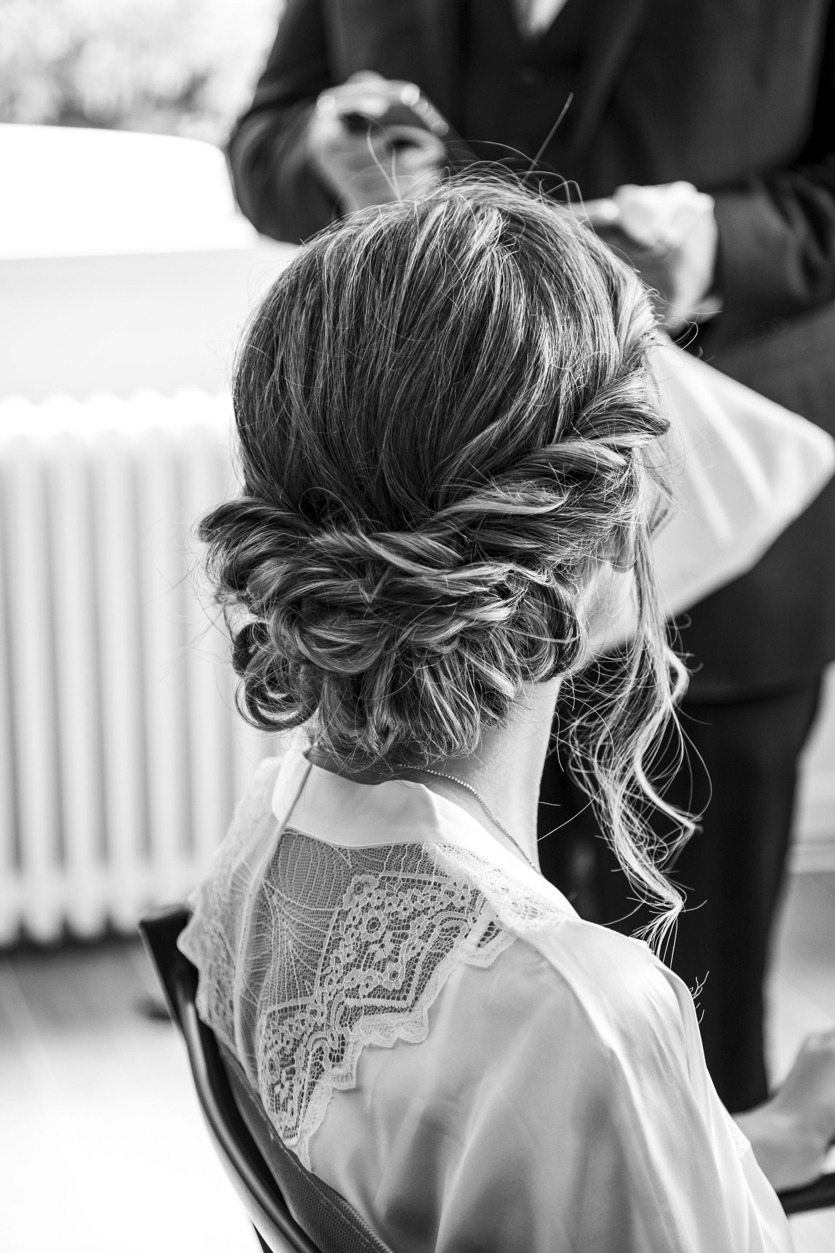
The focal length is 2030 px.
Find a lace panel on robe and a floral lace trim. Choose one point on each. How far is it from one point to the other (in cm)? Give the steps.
Lace panel on robe: at (335, 950), depth ≈ 95.6 cm
Floral lace trim: at (368, 981), depth ≈ 93.1 cm
Difference in the image plane ≈ 2.0 cm
Depth difference = 95.6 − 93.1 = 2.5 cm
Straight-line distance = √(difference in the image plane² + depth difference²) = √(2.0² + 2.5²) = 3.2 cm
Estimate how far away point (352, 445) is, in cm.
93.0
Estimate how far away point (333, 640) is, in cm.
96.2
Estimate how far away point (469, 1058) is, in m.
0.88
